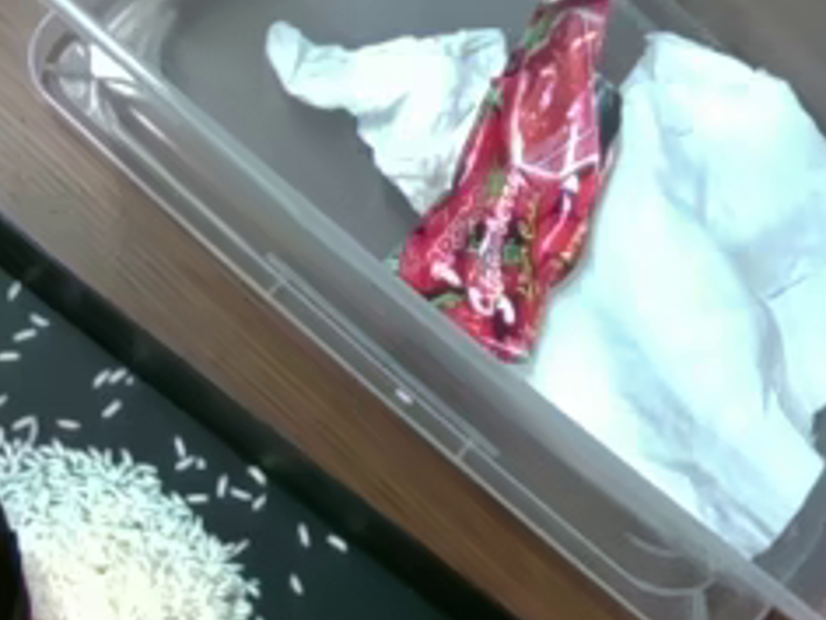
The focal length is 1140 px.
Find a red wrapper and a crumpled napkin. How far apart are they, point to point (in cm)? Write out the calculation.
Red wrapper: pixel (533, 173), depth ≈ 38.1 cm
Crumpled napkin: pixel (743, 274), depth ≈ 41.1 cm
Gap in the image plane ≈ 8.3 cm
Depth gap = 41.1 - 38.1 = 3.0 cm
Total distance = sqrt(gap in the image plane^2 + depth gap^2) = sqrt(8.3^2 + 3.0^2) = 8.8 cm
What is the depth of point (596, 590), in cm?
39.3
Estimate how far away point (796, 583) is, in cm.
38.6
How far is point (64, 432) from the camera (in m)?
0.357
